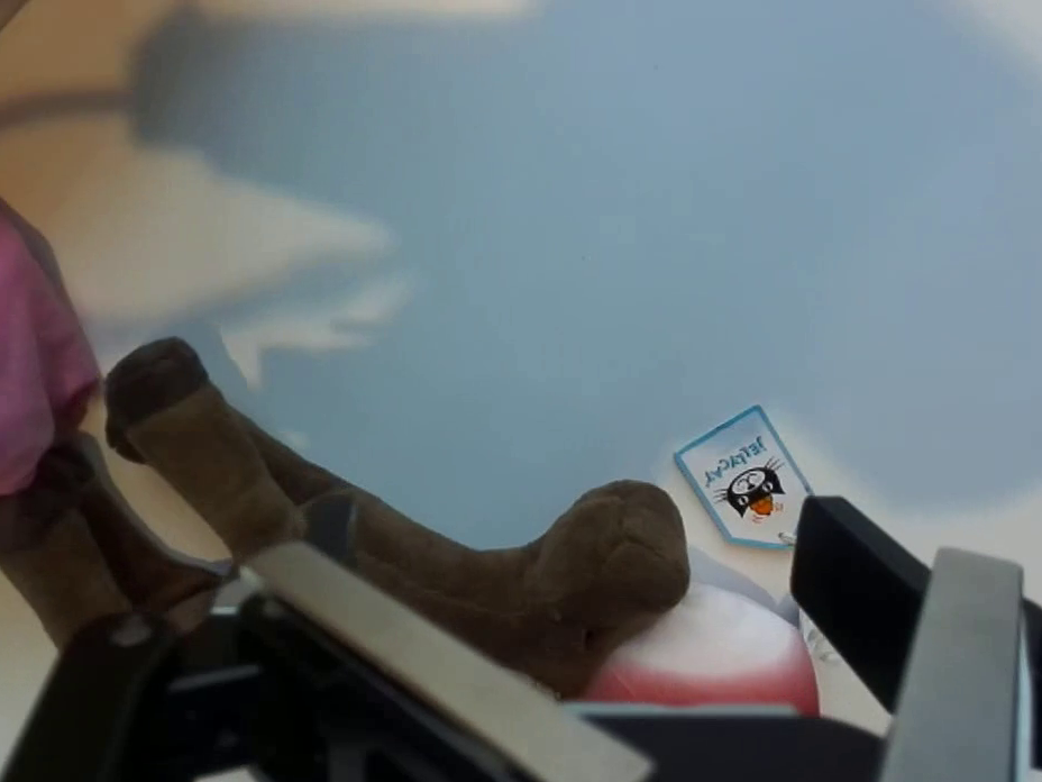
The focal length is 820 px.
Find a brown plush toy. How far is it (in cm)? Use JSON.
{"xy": [551, 599], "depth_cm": 28.7}
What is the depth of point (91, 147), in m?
0.260
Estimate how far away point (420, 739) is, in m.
0.083
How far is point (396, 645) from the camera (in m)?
0.096
